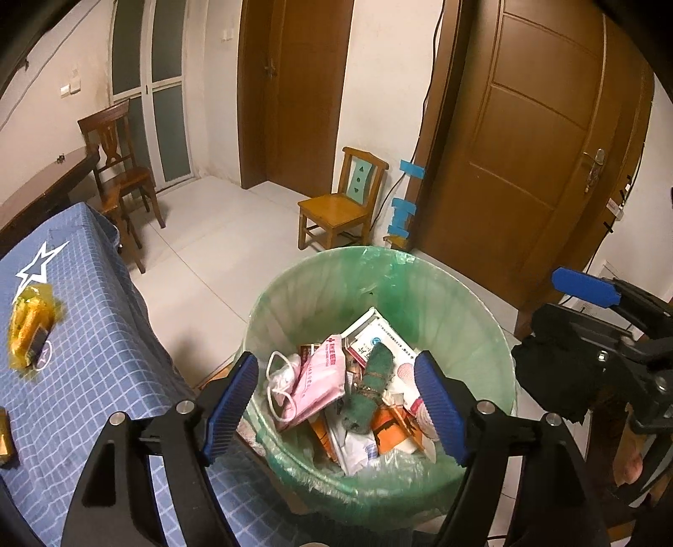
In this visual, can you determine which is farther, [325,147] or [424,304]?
[325,147]

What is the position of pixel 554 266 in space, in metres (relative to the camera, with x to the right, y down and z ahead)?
(1.083, -0.101, 0.944)

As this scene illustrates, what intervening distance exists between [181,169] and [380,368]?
7.991ft

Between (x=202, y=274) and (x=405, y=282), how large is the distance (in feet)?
3.844

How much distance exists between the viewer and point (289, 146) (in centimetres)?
157.4

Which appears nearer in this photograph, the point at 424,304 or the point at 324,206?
the point at 424,304

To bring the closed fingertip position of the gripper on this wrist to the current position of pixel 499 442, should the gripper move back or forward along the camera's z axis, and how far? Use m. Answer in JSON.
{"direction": "back", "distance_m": 0.079}

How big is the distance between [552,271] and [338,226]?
43.19 inches

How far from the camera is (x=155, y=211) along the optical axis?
1.326 meters

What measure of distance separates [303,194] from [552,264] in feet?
5.408

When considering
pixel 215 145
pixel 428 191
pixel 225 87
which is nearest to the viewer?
pixel 428 191

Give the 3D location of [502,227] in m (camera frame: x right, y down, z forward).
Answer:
(0.805, -0.289, 1.048)

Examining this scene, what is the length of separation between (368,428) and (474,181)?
1.207 m

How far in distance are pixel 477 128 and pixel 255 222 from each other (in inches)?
52.51

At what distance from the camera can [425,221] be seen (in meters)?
1.305

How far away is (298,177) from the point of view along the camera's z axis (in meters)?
1.693

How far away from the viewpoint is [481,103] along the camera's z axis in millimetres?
780

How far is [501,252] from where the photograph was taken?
1113mm

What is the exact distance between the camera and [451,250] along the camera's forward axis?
1295mm

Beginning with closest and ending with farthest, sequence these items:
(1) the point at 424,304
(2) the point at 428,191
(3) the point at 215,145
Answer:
(1) the point at 424,304
(2) the point at 428,191
(3) the point at 215,145

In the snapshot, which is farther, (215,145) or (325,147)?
(215,145)

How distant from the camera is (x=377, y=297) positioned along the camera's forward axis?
257 millimetres

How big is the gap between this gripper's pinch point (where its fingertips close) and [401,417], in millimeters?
109

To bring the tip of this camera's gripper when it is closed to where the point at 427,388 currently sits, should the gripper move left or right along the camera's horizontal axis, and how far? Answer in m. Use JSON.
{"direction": "right", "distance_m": 0.037}

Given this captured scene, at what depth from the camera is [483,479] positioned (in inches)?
1.59

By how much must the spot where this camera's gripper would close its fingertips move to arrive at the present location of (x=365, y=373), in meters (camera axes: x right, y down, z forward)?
(0.025, 0.041, 0.083)

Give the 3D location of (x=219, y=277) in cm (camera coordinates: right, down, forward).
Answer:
(-56.9, -4.7, 115.7)
